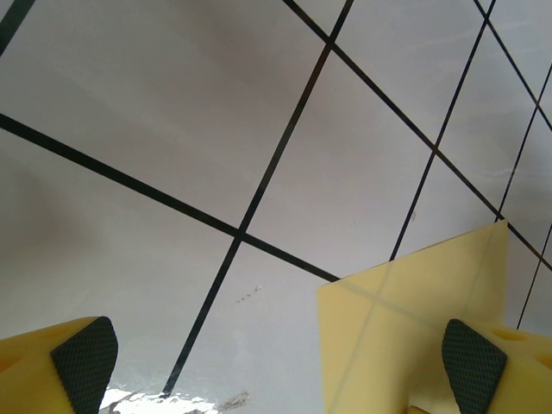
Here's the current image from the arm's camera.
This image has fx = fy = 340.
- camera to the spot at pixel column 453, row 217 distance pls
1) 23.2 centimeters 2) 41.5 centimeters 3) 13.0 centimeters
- 1
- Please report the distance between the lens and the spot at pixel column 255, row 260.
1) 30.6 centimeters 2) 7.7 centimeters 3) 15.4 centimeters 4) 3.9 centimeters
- 3
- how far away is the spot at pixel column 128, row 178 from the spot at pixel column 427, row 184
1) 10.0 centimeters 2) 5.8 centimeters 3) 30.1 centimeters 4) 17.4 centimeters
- 4
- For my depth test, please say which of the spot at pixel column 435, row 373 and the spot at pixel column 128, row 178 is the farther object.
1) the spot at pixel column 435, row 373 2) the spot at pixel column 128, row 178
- 1
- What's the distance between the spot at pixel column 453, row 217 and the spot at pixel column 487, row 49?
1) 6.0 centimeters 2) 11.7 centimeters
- 2
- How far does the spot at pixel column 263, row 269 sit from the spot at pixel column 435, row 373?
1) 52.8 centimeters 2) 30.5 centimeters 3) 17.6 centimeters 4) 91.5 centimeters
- 3
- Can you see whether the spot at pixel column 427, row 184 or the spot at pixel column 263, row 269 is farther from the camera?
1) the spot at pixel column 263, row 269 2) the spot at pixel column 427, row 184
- 2
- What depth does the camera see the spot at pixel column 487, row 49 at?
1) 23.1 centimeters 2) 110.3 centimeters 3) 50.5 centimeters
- 1
